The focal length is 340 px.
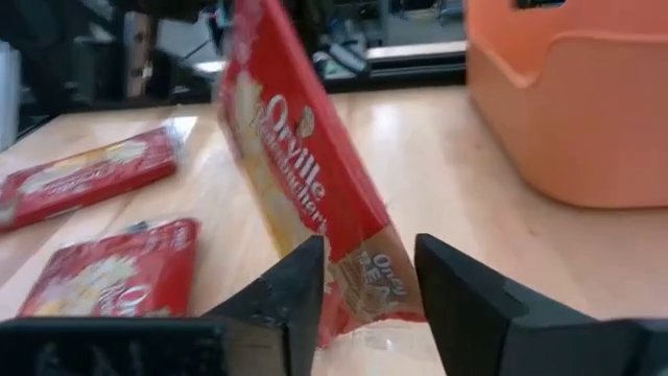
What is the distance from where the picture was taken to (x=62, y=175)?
0.315 meters

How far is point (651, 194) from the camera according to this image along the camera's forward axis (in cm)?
20.8

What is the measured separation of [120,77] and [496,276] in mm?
222

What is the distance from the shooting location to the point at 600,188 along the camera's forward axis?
0.212 metres

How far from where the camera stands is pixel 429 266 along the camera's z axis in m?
0.090

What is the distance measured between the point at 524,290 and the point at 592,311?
15.1 cm

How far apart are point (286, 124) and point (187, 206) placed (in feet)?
0.561

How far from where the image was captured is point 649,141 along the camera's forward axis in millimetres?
183

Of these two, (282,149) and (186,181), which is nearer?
(282,149)

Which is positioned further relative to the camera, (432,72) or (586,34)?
(432,72)

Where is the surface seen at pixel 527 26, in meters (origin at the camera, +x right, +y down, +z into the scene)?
(0.214, -0.181, 0.373)

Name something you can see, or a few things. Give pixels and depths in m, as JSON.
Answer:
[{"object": "basket", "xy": [564, 94], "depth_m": 0.192}]

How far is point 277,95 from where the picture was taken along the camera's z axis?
15.1 cm

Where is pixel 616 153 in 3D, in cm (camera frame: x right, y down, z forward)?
(16.2, -2.1, 19.3)

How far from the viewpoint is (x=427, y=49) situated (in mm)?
535

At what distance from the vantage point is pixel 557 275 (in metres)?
0.195

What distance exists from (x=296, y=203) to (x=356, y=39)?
45.4 centimetres

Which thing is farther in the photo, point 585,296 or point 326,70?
point 326,70
